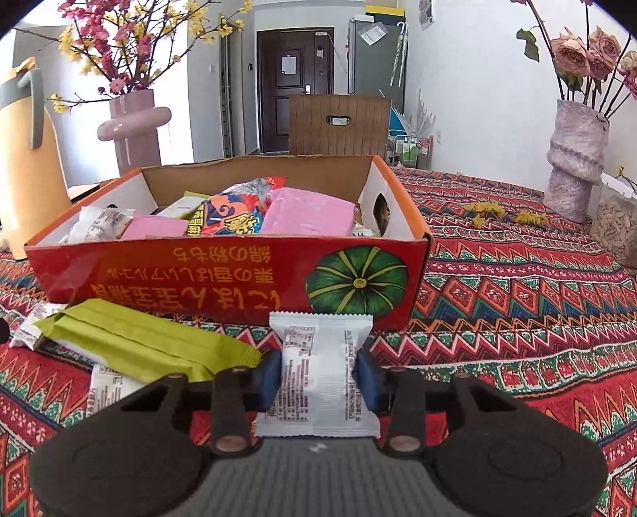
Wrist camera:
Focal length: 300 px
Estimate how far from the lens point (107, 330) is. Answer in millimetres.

134 millimetres

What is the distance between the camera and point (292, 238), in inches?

6 inches

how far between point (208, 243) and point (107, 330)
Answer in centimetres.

8 centimetres

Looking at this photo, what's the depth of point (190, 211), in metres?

0.31 metres

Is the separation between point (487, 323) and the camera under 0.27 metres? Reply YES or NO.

YES

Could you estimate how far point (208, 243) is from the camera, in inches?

6 inches

